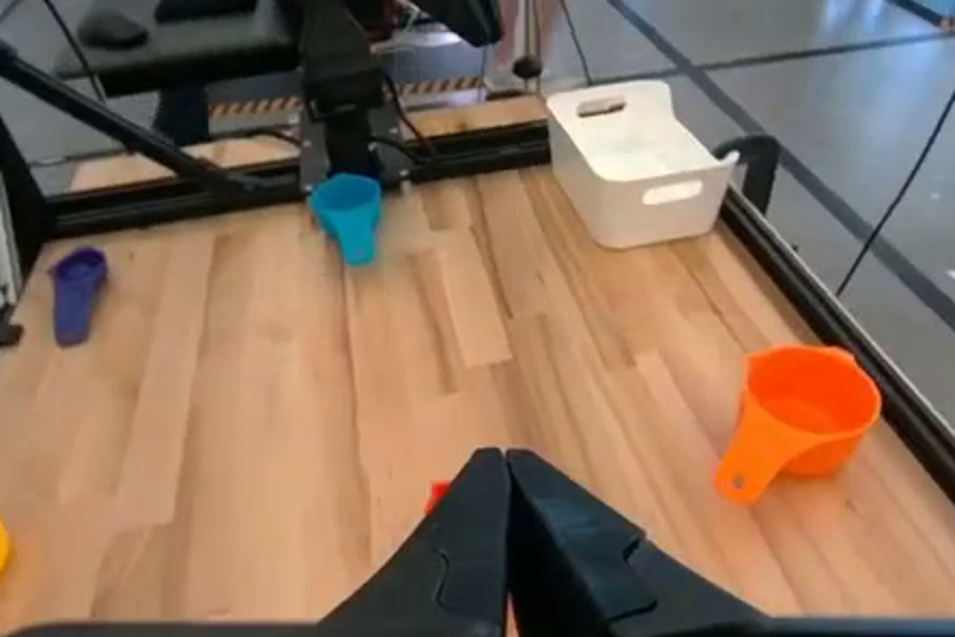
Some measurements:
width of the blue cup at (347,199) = 6 cm
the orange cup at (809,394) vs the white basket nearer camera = the orange cup
